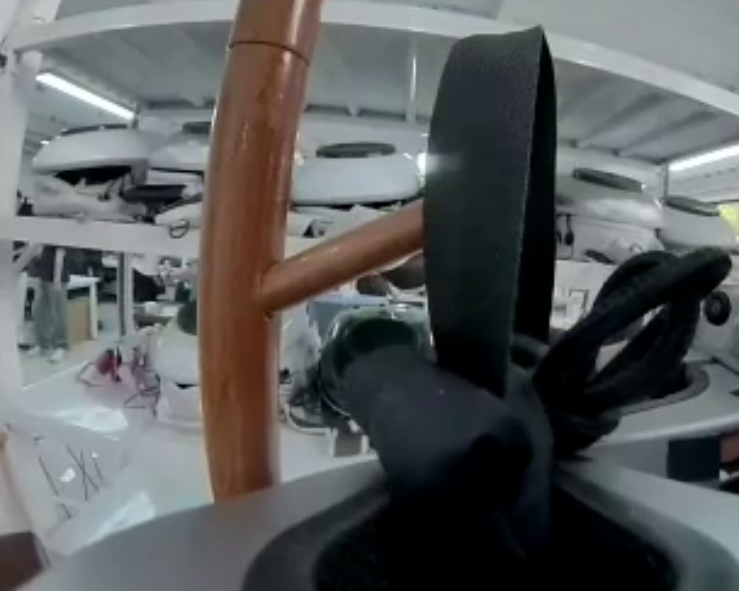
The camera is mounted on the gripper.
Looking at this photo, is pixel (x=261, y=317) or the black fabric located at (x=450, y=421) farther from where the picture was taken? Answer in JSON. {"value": "pixel (x=261, y=317)"}
